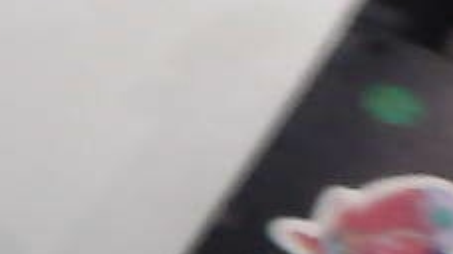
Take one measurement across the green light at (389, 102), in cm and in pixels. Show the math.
Physical size ≈ 1.1 cm
Endpoints: (366, 91), (420, 118)
Apparent size = √((420 − 366)² + (118 − 91)²) = 60 px
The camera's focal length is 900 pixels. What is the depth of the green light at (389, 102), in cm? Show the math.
Distance = focal length × physical size ÷ apparent size = 900 × 1.1 ÷ 60 = 16.5 cm
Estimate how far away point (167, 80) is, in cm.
20.1
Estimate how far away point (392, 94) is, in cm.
17.4
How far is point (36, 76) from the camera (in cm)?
19.4
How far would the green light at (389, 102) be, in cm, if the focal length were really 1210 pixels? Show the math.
Distance = focal length × physical size ÷ apparent size = 1210 × 1.1 ÷ 60 = 22.2 cm
